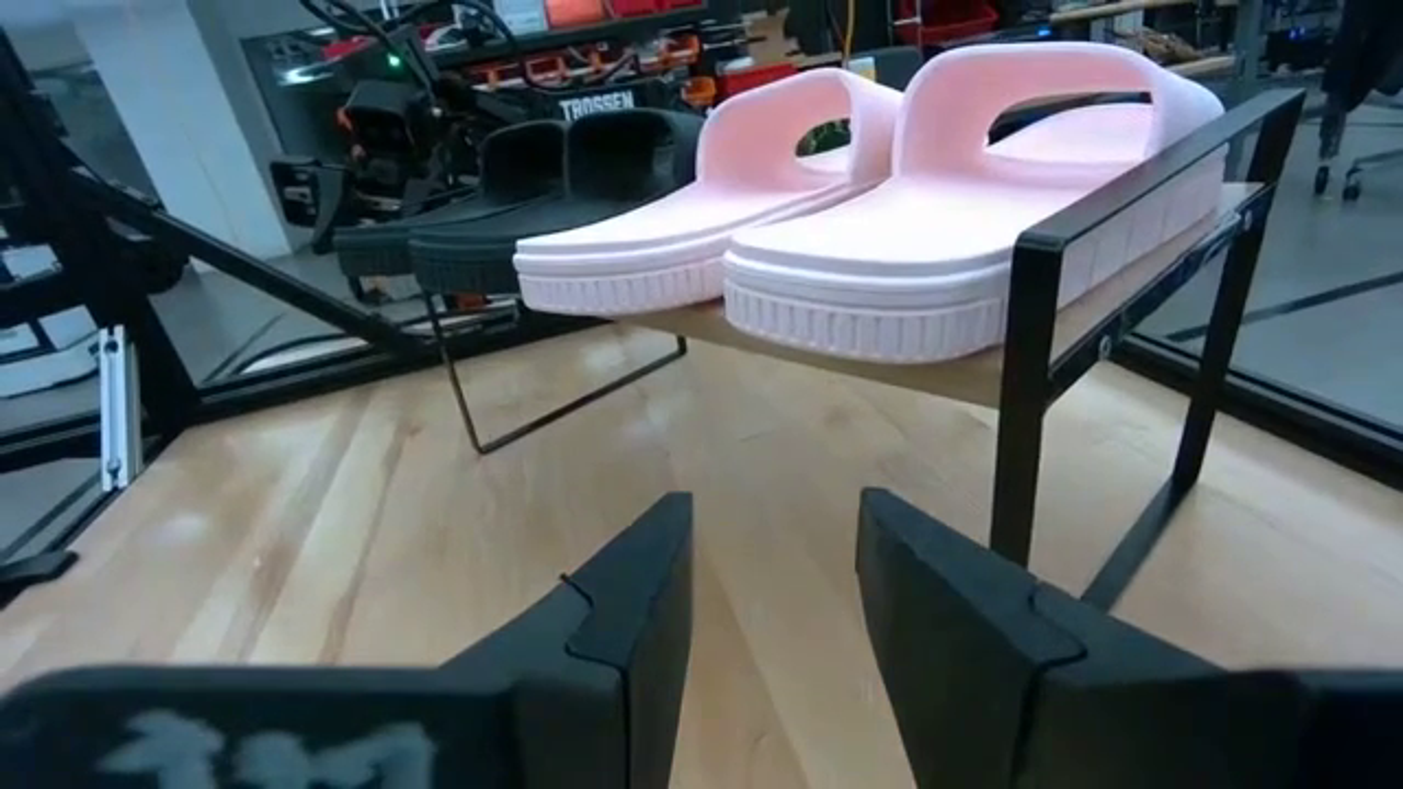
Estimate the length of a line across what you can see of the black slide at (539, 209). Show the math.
Actual size ~ 15.8 cm
Edge pixels: (421, 284), (692, 114)
Apparent size = sqrt((692 - 421)**2 + (284 - 114)**2) = 320 px
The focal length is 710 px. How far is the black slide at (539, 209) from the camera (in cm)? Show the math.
Depth = focal length * actual size / apparent size = 710 * 15.8 / 320 = 35.1 cm
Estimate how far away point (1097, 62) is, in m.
0.235
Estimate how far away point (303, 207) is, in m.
0.565
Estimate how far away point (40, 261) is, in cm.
60.8
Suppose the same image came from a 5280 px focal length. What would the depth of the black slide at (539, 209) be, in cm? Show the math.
Depth = focal length * actual size / apparent size = 5280 * 15.8 / 320 = 260.7 cm
